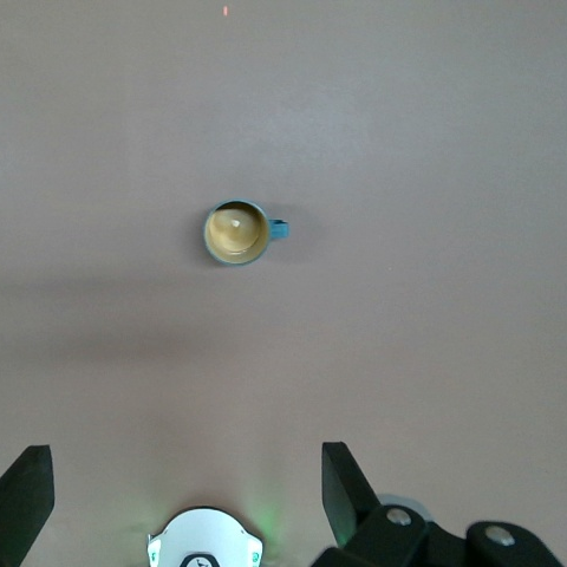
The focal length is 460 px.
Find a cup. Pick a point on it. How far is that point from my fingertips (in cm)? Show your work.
Where the fingertips would meet: pixel (187, 451), depth ≈ 16.4 cm
Cup: pixel (240, 230), depth ≈ 65.2 cm
Ahead = object depth - fingertip depth = 65.2 - 16.4 = 48.8 cm
Right of the fingertips ≈ 4.3 cm
Down from the fingertips ≈ -13.7 cm
Total distance = sqrt(ahead^2 + right^2 + down^2) = sqrt(48.8^2 + 4.3^2 + (-13.7)^2) = 50.9 cm
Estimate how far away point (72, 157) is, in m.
0.641
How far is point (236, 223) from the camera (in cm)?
65.1
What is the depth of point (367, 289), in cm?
66.5
